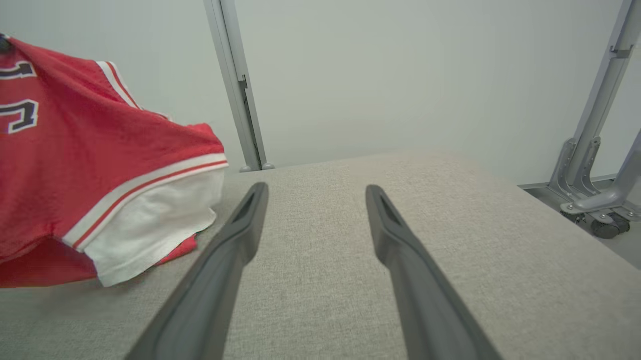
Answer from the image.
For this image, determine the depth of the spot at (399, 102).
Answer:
Around 68.9 centimetres.
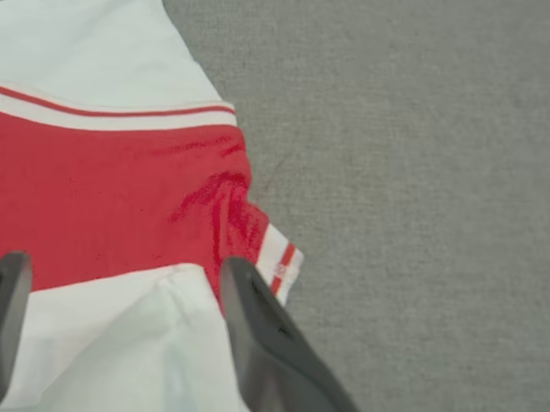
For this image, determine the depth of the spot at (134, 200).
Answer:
Around 20.2 centimetres.
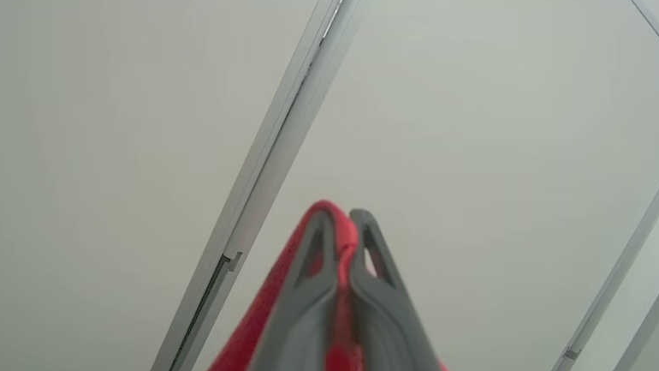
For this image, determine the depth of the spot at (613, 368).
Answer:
Around 120.7 centimetres.
